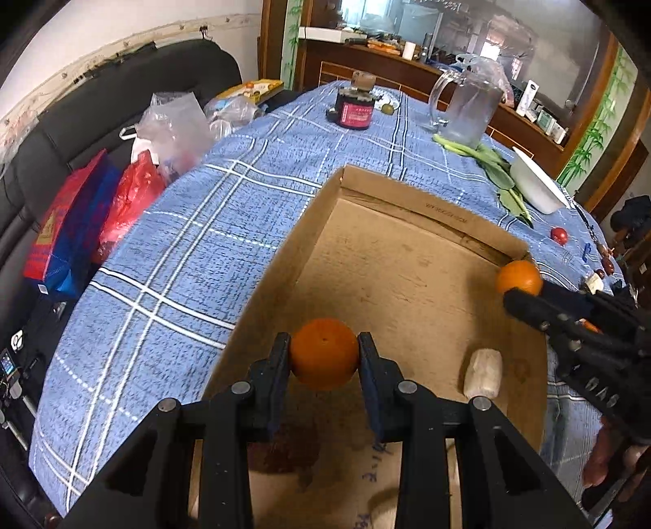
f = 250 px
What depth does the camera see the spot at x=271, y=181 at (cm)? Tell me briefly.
The spot at x=271, y=181 sits 23.2 cm from the camera.
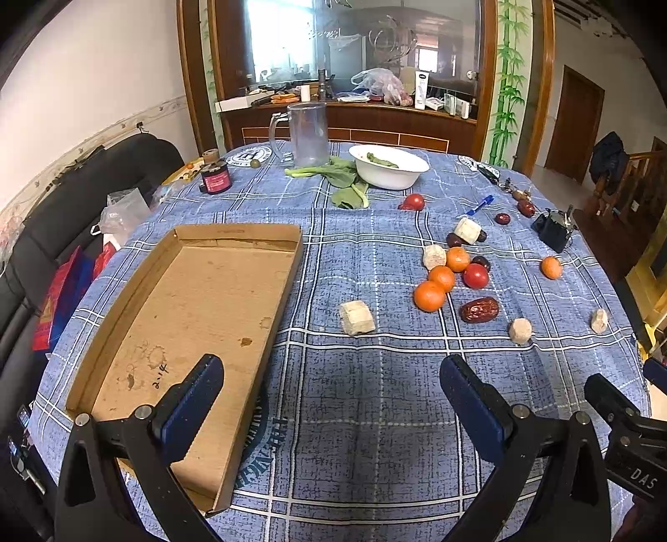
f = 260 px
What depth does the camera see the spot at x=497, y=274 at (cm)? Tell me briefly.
The spot at x=497, y=274 sits 29.1 cm from the camera.
